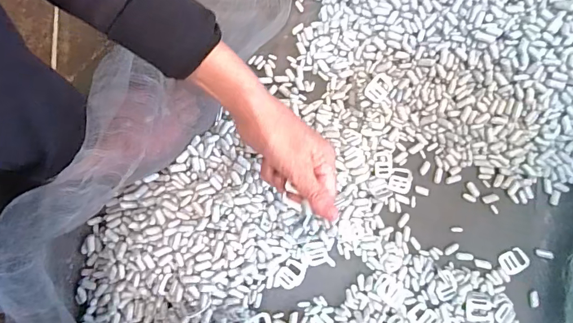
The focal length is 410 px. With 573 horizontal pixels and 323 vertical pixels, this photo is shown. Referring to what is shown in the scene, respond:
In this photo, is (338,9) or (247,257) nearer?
(247,257)

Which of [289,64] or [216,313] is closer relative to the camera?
[216,313]

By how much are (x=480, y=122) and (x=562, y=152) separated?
111mm

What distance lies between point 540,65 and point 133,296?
526 mm

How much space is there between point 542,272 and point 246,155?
38.1 cm

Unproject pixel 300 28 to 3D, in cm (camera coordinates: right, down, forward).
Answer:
(1.8, -17.7, 54.4)

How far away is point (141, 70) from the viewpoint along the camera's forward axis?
0.44m

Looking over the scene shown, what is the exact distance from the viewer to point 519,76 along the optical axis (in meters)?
0.46

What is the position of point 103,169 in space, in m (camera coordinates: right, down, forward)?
(-0.178, 0.007, 0.399)

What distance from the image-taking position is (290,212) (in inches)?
18.78

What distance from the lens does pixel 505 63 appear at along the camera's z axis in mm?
456

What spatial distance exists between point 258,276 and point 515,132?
1.154 feet

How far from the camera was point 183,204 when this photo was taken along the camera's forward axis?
46.9cm

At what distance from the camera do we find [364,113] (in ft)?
1.67

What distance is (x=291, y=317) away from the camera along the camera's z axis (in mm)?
475

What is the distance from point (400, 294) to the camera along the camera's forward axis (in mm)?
476

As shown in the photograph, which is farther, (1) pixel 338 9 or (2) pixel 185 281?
(1) pixel 338 9

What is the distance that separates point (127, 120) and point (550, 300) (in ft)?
1.69

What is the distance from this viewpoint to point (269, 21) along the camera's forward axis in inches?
19.76

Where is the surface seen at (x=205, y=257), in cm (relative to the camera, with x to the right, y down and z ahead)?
(-9.1, 10.7, 46.0)

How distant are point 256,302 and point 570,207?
401 millimetres
